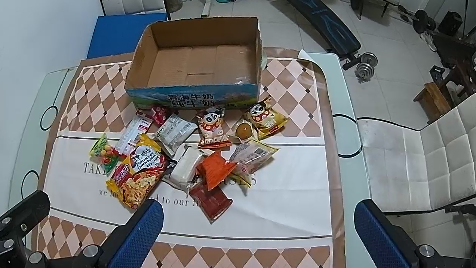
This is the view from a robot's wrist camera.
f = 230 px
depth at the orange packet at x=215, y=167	50.7 cm.
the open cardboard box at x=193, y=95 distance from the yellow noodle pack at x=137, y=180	25.9 cm.
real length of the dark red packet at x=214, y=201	9.7 cm.
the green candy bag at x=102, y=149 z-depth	52.1 cm.
